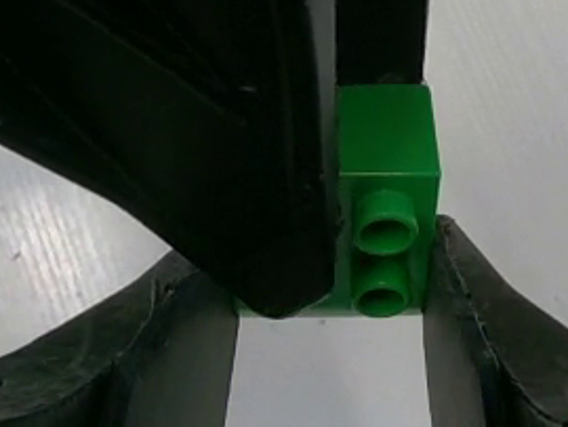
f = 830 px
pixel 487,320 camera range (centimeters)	9
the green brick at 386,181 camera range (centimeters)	12
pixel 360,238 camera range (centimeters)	12
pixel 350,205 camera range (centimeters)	12
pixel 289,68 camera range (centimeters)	9
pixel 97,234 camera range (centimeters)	39
